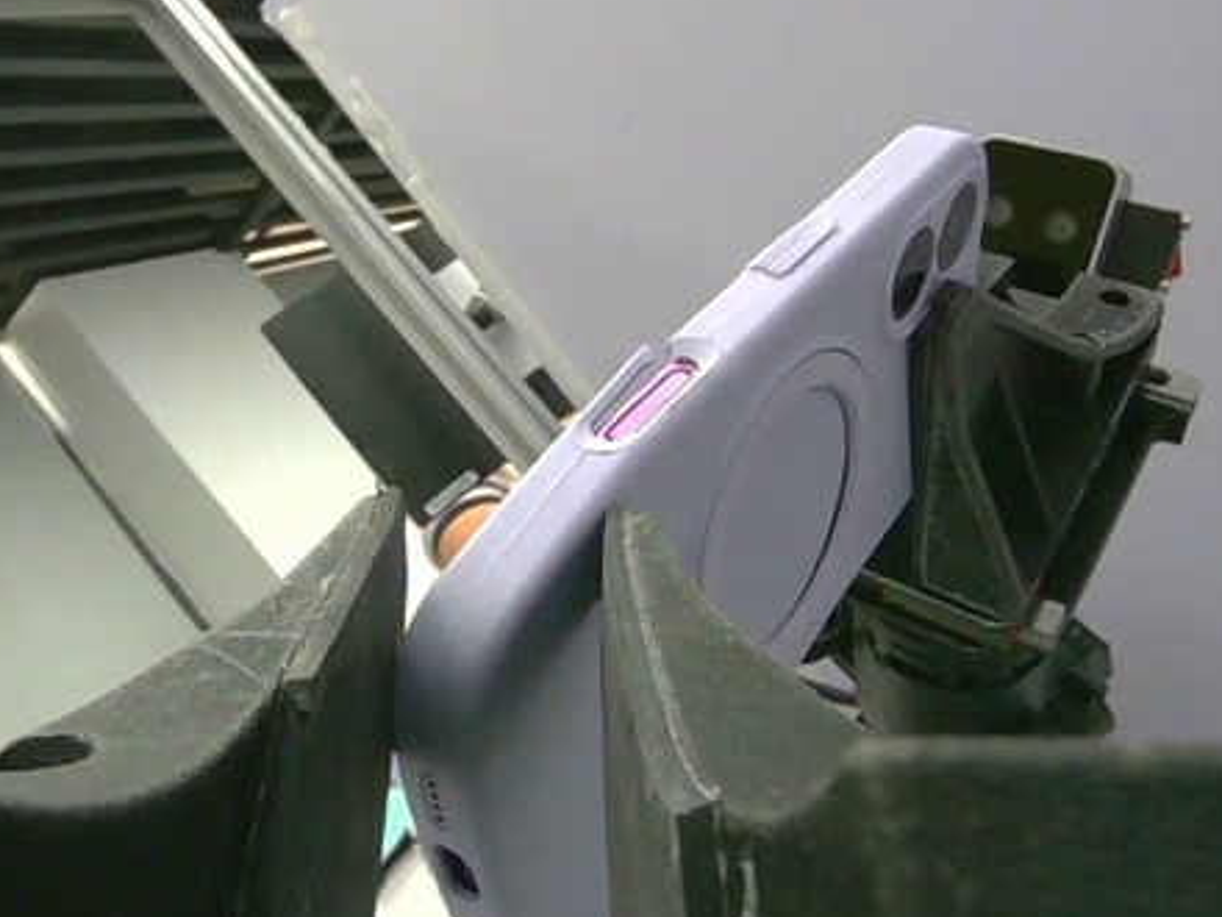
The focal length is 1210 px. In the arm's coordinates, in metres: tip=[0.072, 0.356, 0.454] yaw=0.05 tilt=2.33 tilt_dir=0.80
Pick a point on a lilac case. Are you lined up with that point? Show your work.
Lilac case: at (737, 434)
Where the gripper would land if lowered straight down: (502, 523)
Error right in the picture ≈ 0.033 m
Error up in the picture ≈ 0.016 m
Picture right, in the arm's axes = (cos(yaw), sin(yaw)) = (cos(0.05), sin(0.05)) = (0.999, 0.050)
Picture up, in the arm's axes = (-sin(yaw), cos(yaw)) = (-0.050, 0.999)
Move = error right × picture right + error up × picture up = 0.033 × (0.999, 0.050) + 0.016 × (-0.050, 0.999) = (0.032, 0.018) m
New position = tip + move = (0.072, 0.356) + (0.032, 0.018) = (0.104, 0.374) m
Length of the move = √(0.032² + 0.018²) = 0.037 m
Lined up (within 0.02 m)? 0.037 ≥ 0.02, so no
